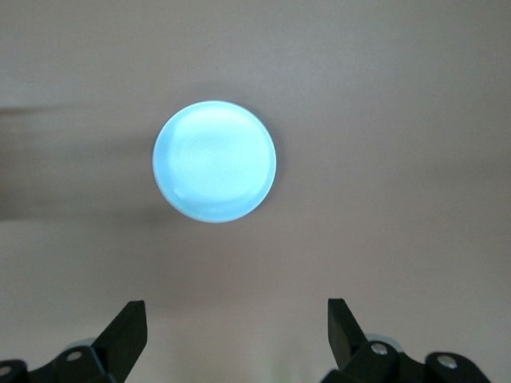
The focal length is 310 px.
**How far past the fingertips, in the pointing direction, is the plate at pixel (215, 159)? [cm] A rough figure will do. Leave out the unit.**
33

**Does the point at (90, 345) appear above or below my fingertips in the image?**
below

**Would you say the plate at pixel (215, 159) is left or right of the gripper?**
left

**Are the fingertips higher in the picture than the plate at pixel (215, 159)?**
no

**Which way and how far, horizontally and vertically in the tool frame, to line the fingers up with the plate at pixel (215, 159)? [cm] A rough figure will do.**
left by 5; up by 7

